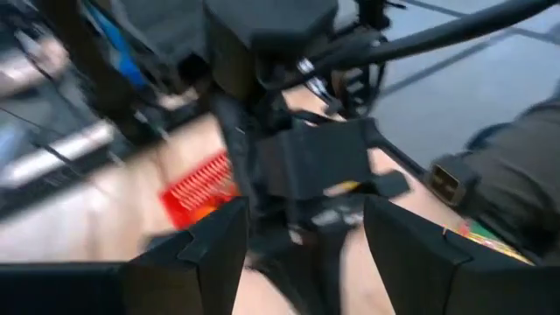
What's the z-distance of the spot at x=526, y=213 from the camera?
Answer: 29.8 cm.
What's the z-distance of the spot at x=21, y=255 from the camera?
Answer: 46.8 cm.
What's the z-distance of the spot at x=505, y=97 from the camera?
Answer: 156.3 cm.
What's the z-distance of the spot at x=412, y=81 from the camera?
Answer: 185.0 cm.
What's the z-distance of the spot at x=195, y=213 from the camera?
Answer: 43.1 cm.
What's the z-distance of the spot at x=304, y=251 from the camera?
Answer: 16.8 cm.
